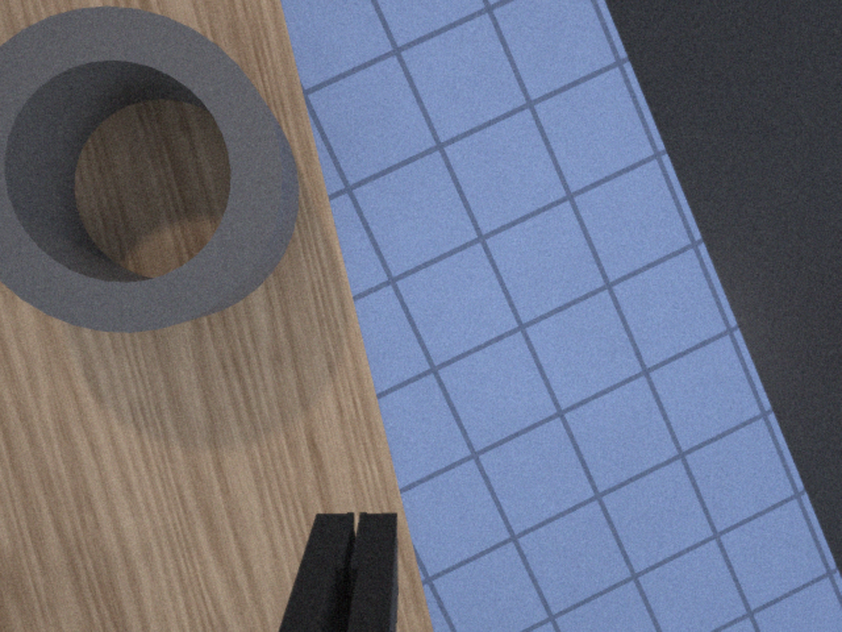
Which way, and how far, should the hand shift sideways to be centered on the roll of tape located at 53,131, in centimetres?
Left 12.9 centimeters
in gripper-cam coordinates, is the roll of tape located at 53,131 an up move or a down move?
Up
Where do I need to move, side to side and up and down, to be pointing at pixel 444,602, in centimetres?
Right 2.2 centimeters and down 13.0 centimeters
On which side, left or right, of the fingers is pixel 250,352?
Left
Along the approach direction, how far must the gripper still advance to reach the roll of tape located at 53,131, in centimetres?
14.9 centimeters
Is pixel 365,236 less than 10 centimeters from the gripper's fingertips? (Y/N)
N
